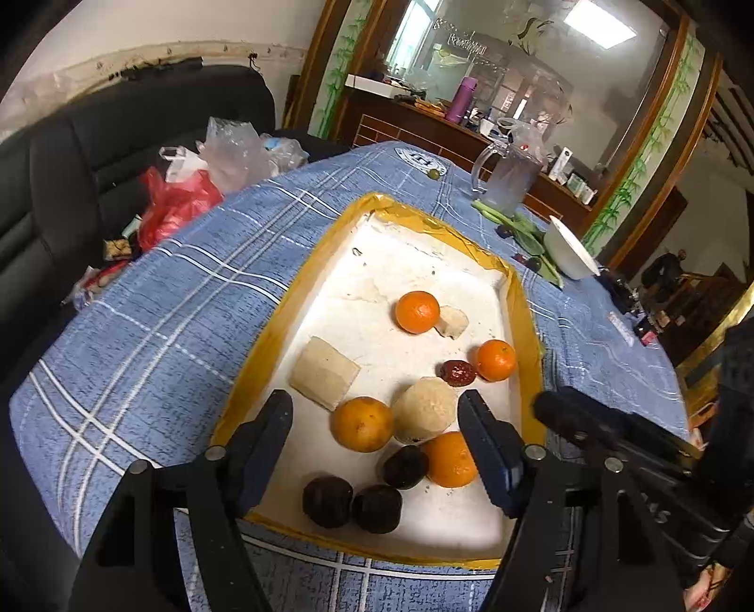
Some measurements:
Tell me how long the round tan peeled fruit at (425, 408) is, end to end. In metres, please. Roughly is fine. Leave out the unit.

0.05

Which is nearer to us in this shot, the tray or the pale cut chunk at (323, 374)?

pale cut chunk

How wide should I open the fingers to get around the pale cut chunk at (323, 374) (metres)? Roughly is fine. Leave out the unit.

0.03

